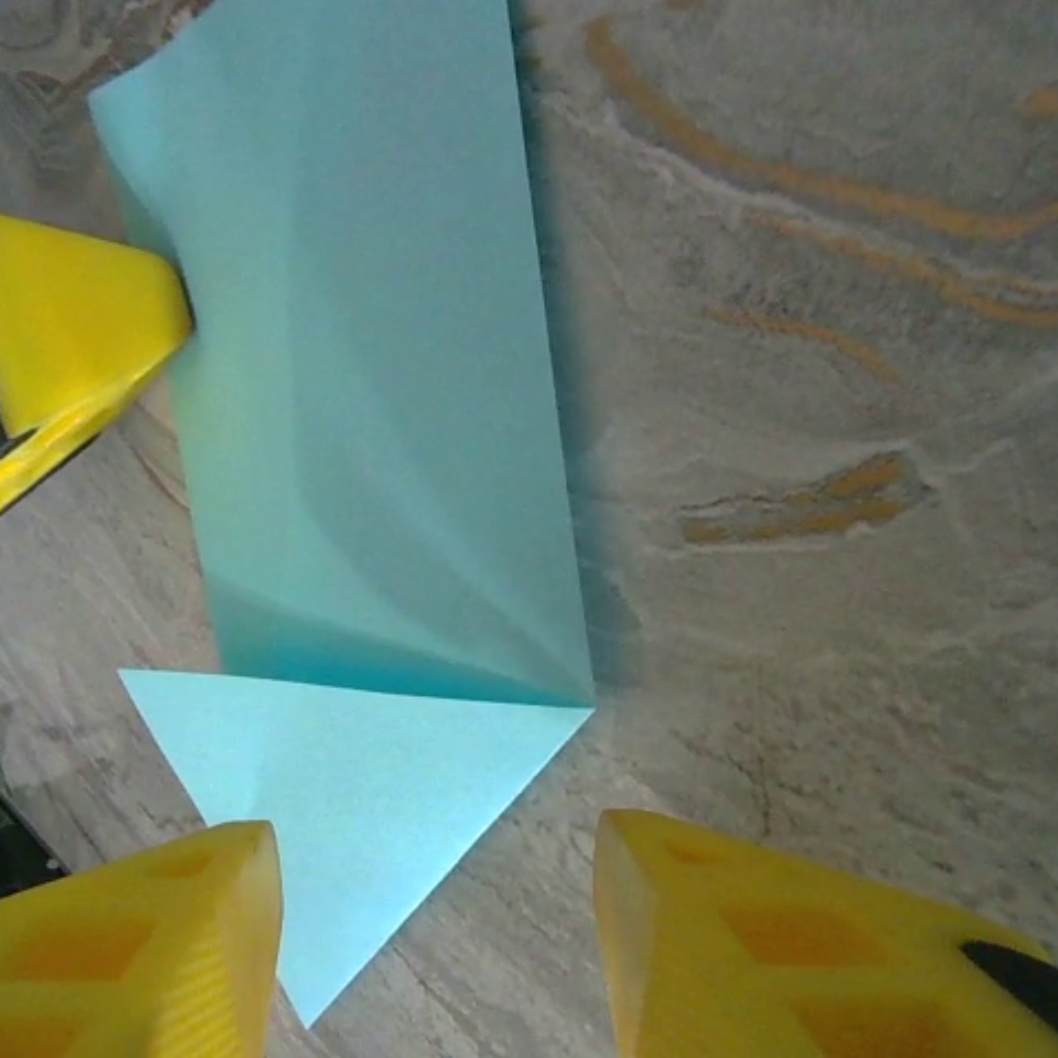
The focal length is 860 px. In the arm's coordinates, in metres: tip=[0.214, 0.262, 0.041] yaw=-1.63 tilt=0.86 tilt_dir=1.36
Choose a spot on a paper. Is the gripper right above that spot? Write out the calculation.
Paper: at (320, 153)
Spot straight below the gripper: (592, 760)
Offset right in the image: about -0.045 m
Offset up in the image: about 0.074 m
Image right, in the arm's axes = (cos(yaw), sin(yaw)) = (cos(-1.63), sin(-1.63)) = (-0.059, -0.998)
Image up, in the arm's axes = (-sin(yaw), cos(yaw)) = (0.998, -0.059)
Move = offset right * image right + offset up * image up = -0.045 * (-0.059, -0.998) + 0.074 * (0.998, -0.059) = (0.077, 0.041) m
Goal = tip + move = (0.214, 0.262) + (0.077, 0.041) = (0.291, 0.303) m
Distance to move = sqrt(0.077^2 + 0.041^2) = 0.087 m
Lined up (within 0.02 m)? 0.087 >= 0.02, so no
